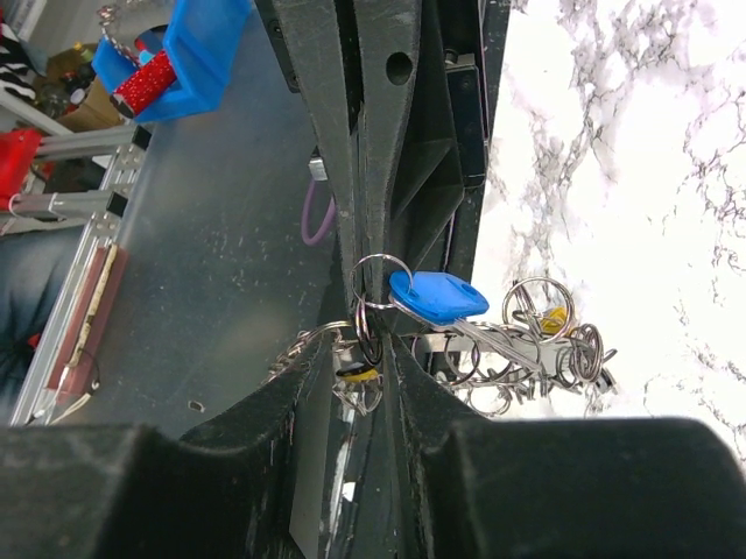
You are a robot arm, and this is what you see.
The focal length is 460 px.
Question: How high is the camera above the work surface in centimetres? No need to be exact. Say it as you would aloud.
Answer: forty-one centimetres

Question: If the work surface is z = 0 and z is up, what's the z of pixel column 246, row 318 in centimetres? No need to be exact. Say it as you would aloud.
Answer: zero centimetres

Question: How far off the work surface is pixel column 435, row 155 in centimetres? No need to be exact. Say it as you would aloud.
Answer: twenty-seven centimetres

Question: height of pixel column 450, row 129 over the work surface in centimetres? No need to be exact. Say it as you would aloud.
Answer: twenty-seven centimetres

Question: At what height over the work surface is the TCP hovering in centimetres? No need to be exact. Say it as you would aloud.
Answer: twenty-seven centimetres

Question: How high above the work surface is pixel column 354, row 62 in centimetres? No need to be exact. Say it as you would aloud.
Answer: thirty-one centimetres

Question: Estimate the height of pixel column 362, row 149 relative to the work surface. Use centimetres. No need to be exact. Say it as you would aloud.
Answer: thirty centimetres

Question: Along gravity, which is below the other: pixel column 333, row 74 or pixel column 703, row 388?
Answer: pixel column 703, row 388

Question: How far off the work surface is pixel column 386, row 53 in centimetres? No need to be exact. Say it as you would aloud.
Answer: thirty-one centimetres

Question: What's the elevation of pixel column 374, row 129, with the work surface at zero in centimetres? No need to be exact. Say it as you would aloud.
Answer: thirty centimetres

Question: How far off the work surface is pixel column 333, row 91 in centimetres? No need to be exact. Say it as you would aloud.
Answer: thirty-one centimetres

